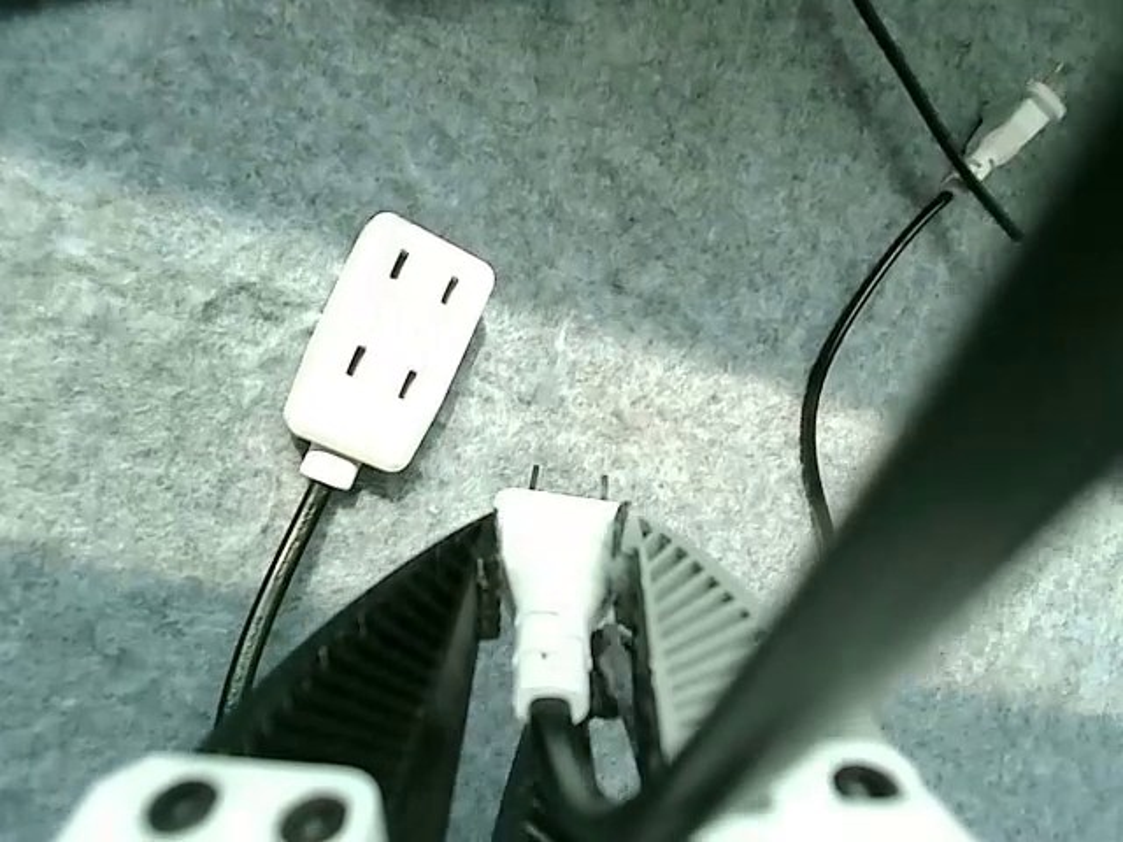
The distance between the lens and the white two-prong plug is 12.9 centimeters.
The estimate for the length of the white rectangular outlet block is 5.7 centimeters.
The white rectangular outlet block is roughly 3.4 centimeters across.
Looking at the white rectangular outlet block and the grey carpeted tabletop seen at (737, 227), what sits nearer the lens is the white rectangular outlet block.
